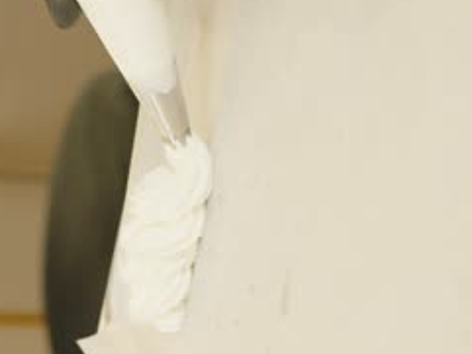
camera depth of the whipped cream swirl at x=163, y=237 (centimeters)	89.4
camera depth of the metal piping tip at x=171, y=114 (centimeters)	86.9
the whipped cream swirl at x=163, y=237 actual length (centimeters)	11.4
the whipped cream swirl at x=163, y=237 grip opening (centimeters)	4.5
